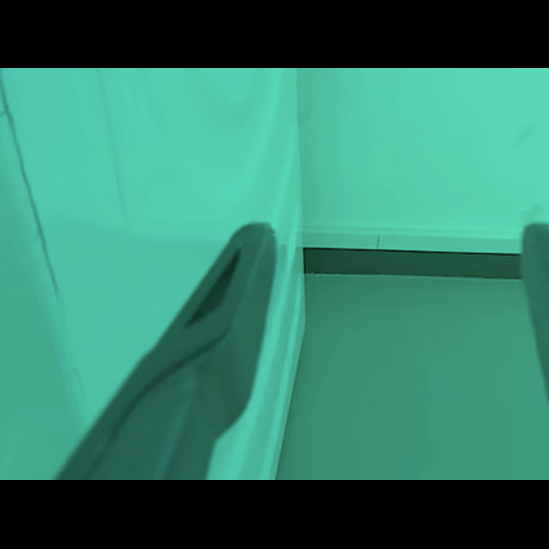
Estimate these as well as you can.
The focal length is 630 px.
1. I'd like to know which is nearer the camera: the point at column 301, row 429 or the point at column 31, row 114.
point at column 31, row 114
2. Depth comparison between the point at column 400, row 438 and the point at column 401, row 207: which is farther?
point at column 401, row 207
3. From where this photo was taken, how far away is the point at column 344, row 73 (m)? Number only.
0.770
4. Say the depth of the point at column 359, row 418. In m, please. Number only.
0.707
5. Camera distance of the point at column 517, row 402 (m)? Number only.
0.692
